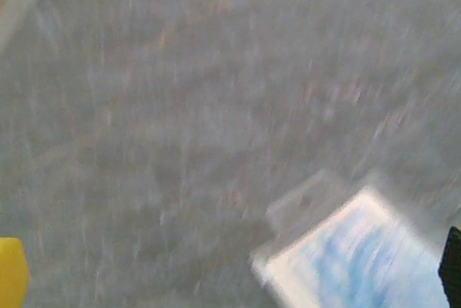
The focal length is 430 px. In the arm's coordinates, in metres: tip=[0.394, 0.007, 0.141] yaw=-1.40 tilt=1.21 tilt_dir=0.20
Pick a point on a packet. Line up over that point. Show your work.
Packet: at (364, 275)
Spot straight below the gripper: below the image
Error right in the image ≈ 0.054 m
Error up in the image ≈ 0.039 m
Image right, in the arm's axes = (cos(yaw), sin(yaw)) = (cos(-1.40), sin(-1.40)) = (0.170, -0.985)
Image up, in the arm's axes = (-sin(yaw), cos(yaw)) = (0.985, 0.170)
Move = error right × image right + error up × image up = 0.054 × (0.170, -0.985) + 0.039 × (0.985, 0.170) = (0.048, -0.047) m
Goal = tip + move = (0.394, 0.007) + (0.048, -0.047) = (0.442, -0.040) m
Distance to move = √(0.048² + (-0.047)²) = 0.067 m
Lined up already (within 0.02 m)? 0.067 ≥ 0.02, so no
